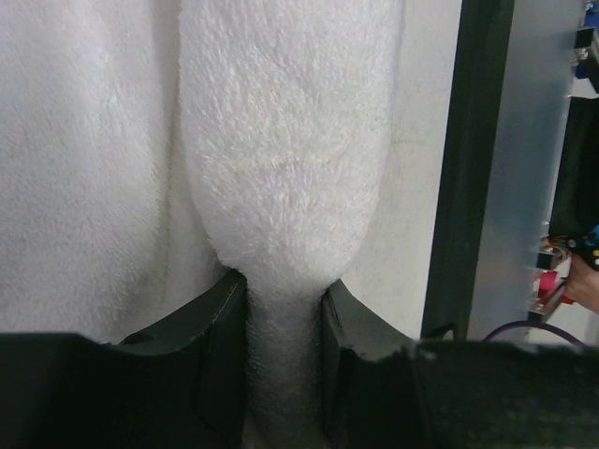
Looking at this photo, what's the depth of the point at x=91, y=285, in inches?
Approx. 5.0 inches
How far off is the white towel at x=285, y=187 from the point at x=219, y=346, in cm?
Approx. 5.4 centimeters
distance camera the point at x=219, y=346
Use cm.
Approx. 8.0 centimeters
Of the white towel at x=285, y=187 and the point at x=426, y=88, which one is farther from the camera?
The point at x=426, y=88
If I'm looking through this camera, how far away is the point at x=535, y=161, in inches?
Approx. 23.6 inches
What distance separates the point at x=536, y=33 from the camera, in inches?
Approx. 19.2 inches
